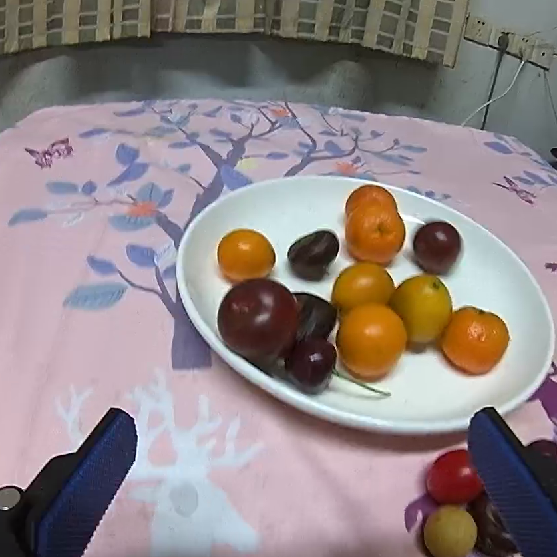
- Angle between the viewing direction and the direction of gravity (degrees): 50
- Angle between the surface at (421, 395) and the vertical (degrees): 87
